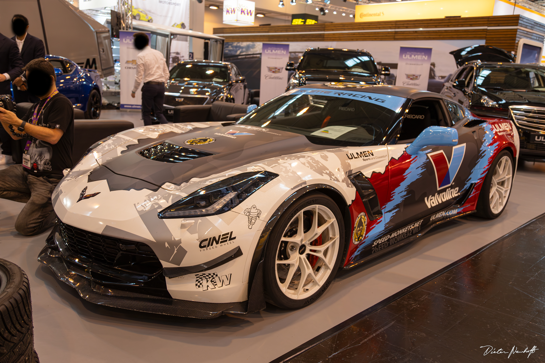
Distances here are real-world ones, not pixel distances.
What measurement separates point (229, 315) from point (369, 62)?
7.75 metres

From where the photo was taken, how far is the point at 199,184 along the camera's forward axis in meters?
2.01

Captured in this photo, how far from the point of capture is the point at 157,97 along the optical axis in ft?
23.8

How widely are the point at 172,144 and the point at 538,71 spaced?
7310mm

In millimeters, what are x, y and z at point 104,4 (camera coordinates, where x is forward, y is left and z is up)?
(13930, 5765, 6060)

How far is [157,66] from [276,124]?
464 cm

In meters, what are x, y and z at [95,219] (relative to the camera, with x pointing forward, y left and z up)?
(1.92, 0.84, -0.18)

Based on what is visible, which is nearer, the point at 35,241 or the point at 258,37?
the point at 35,241

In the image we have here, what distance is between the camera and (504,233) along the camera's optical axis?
370 cm

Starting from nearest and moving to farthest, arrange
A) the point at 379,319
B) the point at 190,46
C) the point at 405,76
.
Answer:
1. the point at 379,319
2. the point at 405,76
3. the point at 190,46

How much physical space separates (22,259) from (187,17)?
15.9m

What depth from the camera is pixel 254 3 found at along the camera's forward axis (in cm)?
2078

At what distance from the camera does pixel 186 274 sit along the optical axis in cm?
186

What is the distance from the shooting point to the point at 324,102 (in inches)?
123

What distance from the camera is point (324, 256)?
2348mm

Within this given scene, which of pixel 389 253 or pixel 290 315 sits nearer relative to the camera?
pixel 290 315

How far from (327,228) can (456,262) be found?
1327 millimetres

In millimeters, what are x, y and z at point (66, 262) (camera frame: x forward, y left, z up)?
(2154, 1091, -430)

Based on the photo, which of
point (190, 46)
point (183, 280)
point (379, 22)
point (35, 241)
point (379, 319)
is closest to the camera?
point (183, 280)

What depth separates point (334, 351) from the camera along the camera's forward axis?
1918 mm

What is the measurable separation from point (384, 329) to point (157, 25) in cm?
1502

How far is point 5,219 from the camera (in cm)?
336

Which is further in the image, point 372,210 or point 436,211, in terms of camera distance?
point 436,211
